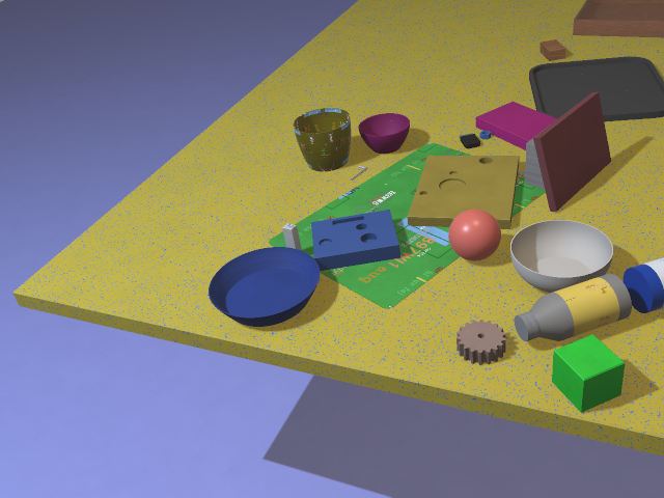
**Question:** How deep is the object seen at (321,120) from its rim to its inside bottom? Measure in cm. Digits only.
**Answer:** 7

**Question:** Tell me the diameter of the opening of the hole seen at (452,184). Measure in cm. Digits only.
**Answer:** 4

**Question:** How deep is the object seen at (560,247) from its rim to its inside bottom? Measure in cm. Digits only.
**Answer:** 4

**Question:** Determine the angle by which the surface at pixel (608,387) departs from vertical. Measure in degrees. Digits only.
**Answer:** 0

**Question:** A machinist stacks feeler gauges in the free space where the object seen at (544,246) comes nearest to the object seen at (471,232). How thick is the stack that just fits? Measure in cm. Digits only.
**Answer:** 2

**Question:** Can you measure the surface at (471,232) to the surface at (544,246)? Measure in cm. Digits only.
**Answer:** 10

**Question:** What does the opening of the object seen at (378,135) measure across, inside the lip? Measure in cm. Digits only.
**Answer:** 8

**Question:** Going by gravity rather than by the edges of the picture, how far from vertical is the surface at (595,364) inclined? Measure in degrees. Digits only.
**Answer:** 90

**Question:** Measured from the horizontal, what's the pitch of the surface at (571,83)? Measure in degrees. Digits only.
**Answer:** 0

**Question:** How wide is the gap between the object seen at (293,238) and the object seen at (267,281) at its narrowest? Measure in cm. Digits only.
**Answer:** 1

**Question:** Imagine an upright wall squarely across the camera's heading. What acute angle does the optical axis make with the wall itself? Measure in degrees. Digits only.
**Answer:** 55

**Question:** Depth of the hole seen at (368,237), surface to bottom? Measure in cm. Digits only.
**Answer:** 1

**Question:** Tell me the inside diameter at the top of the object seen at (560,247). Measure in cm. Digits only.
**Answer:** 12

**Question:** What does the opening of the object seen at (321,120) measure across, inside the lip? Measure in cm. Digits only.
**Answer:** 9

